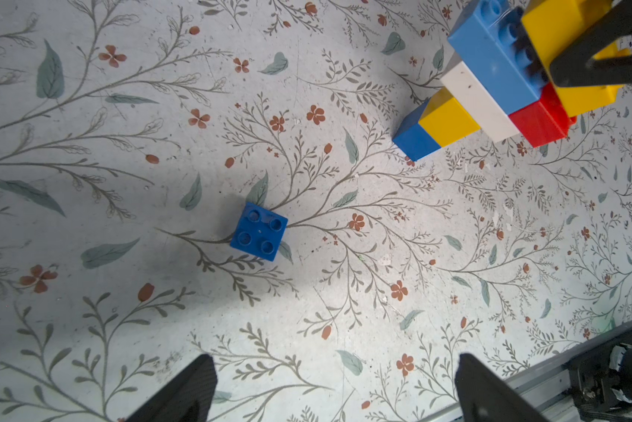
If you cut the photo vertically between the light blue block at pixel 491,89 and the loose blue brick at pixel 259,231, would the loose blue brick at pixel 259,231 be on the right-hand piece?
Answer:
no
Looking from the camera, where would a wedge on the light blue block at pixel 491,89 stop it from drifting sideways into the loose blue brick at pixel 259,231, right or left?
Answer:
left
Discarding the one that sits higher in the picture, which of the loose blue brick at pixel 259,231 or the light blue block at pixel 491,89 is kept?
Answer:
the loose blue brick
